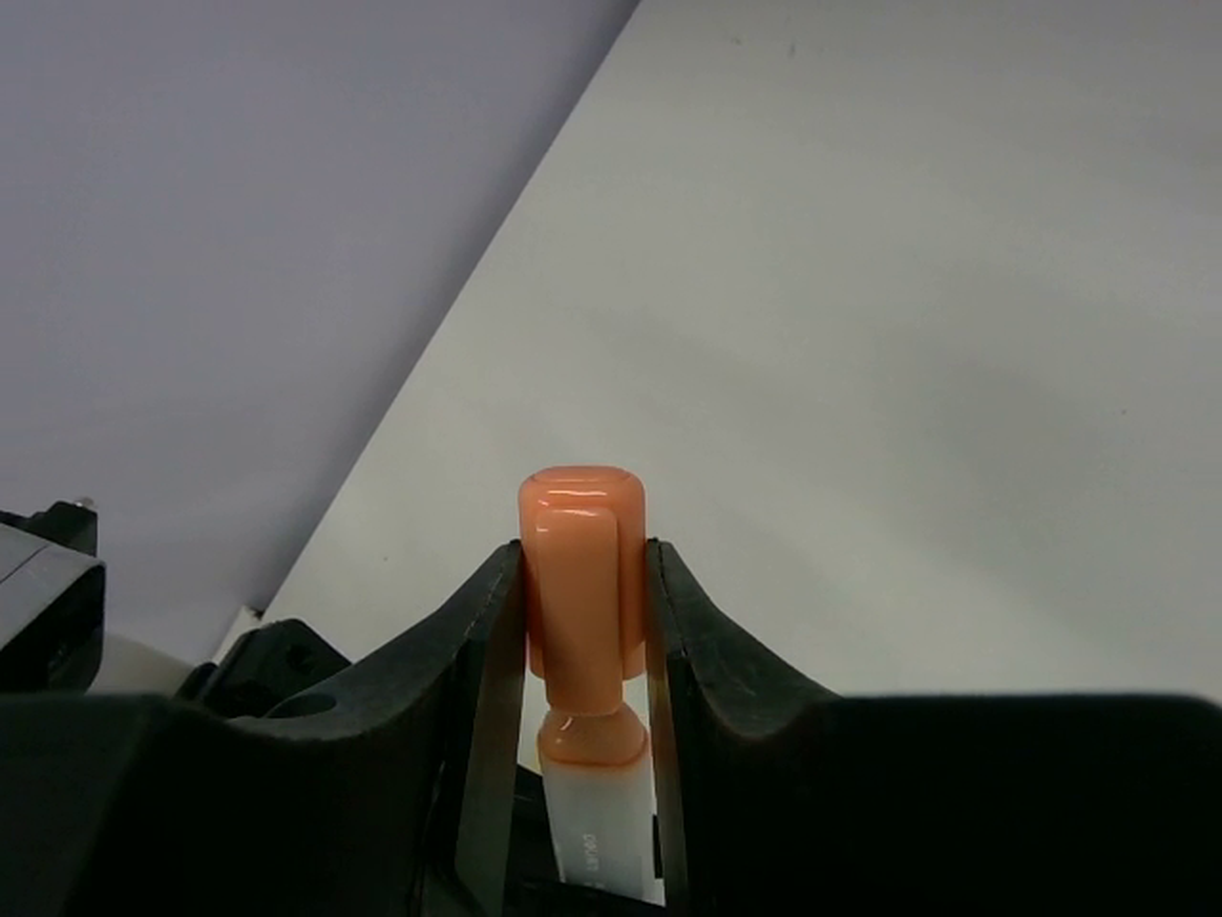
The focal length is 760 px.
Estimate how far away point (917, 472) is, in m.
0.324
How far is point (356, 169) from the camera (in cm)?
53.0
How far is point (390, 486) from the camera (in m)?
0.570
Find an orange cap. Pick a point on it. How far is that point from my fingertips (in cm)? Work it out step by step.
Where the fingertips would meet: at (588, 561), depth ≈ 14.9 cm
Orange cap: at (583, 514), depth ≈ 13.2 cm
Forward = object depth − fingertip depth = 13.2 − 14.9 = -1.7 cm
Right of the fingertips ≈ 0.0 cm
Down from the fingertips ≈ -1.0 cm
Total distance = √(forward² + right² + down²) = √((-1.7)² + 0.0² + (-1.0)²) = 2.0 cm
